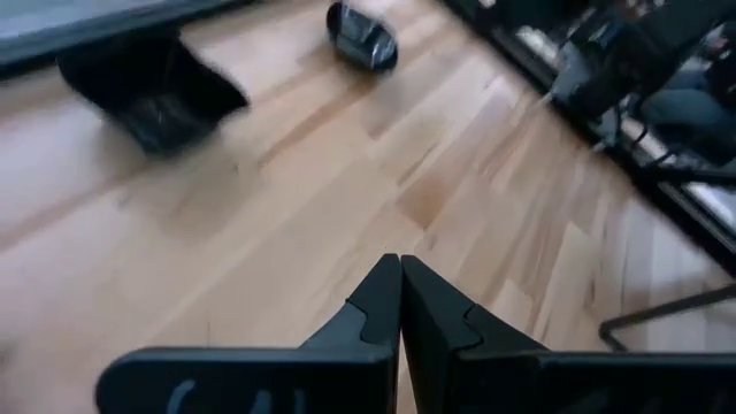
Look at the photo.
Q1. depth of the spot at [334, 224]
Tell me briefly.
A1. The spot at [334, 224] is at a depth of 29.4 centimeters.

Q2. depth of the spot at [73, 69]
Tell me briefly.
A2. The spot at [73, 69] is at a depth of 22.3 centimeters.

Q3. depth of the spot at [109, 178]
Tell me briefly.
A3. The spot at [109, 178] is at a depth of 23.6 centimeters.

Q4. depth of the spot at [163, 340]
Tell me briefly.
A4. The spot at [163, 340] is at a depth of 20.7 centimeters.

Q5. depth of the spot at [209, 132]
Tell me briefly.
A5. The spot at [209, 132] is at a depth of 28.4 centimeters.

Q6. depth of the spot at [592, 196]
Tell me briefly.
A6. The spot at [592, 196] is at a depth of 49.5 centimeters.

